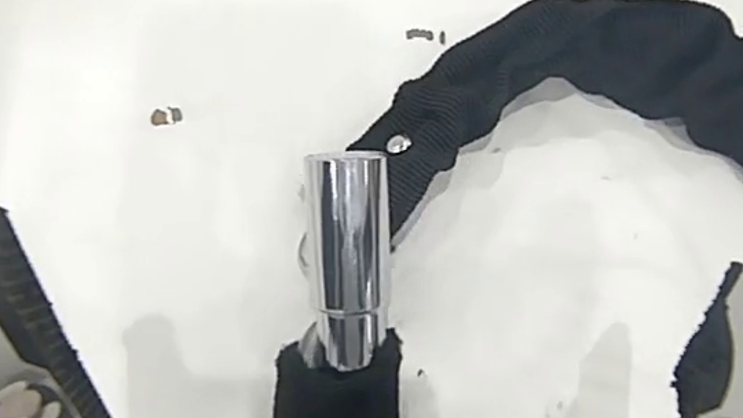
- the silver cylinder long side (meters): 0.05
